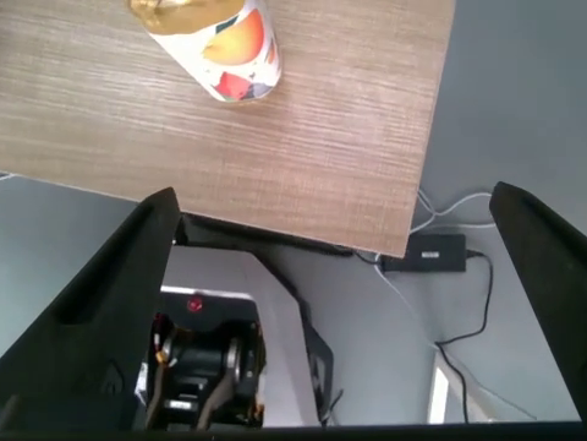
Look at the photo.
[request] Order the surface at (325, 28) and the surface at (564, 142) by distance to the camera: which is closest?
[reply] The surface at (325, 28).
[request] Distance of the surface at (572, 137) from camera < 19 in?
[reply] No.
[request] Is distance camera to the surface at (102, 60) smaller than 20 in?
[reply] Yes.
